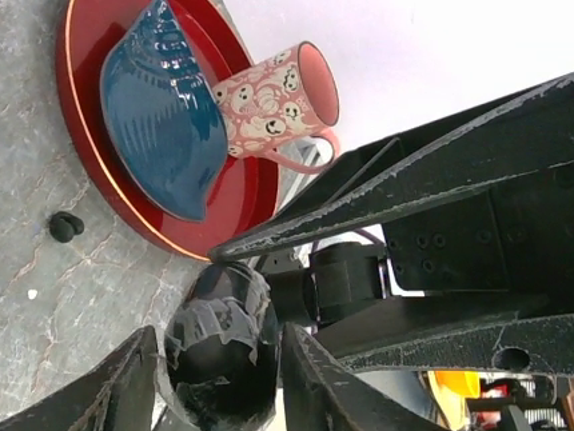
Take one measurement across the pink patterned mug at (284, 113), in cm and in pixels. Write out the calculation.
Actual span: about 11.8 cm
Opposite edges: (228, 129), (337, 100)
Span in the image = sqrt((337 - 228)^2 + (129 - 100)^2) = 113 px
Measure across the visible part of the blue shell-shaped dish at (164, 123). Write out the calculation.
Actual span: about 16.2 cm
Opposite edges: (125, 36), (205, 211)
Span in the image = sqrt((205 - 125)^2 + (211 - 36)^2) = 192 px
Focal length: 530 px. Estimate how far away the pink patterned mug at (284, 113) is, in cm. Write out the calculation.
Depth = focal length * actual span / span in the image = 530 * 11.8 / 113 = 55.3 cm
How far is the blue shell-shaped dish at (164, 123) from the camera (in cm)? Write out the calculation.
Depth = focal length * actual span / span in the image = 530 * 16.2 / 192 = 44.7 cm
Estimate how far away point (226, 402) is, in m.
0.131
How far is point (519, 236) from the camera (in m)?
0.164
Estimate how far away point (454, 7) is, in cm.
60.1
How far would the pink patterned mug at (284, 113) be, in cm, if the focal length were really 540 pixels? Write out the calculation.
Depth = focal length * actual span / span in the image = 540 * 11.8 / 113 = 56.4 cm
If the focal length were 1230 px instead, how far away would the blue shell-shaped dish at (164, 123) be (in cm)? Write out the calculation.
Depth = focal length * actual span / span in the image = 1230 * 16.2 / 192 = 103.8 cm
